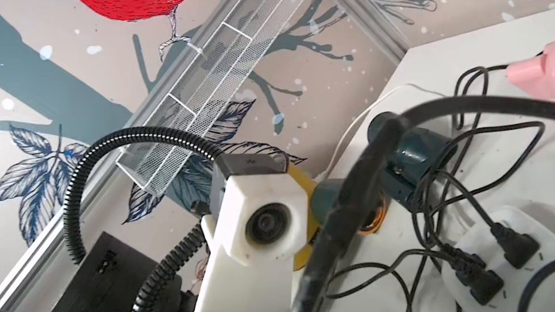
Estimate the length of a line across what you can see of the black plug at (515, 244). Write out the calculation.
Actual size ≈ 4.4 cm
Opposite edges: (494, 223), (529, 259)
Size in the image = sqrt((529 - 494)^2 + (259 - 223)^2) = 50 px
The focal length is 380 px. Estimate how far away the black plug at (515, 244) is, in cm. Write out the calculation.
Depth = focal length * actual size / size in the image = 380 * 4.4 / 50 = 33.4 cm
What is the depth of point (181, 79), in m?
0.68
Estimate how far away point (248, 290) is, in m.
0.18
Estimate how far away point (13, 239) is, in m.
0.66
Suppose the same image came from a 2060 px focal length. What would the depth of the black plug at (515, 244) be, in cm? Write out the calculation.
Depth = focal length * actual size / size in the image = 2060 * 4.4 / 50 = 181.3 cm
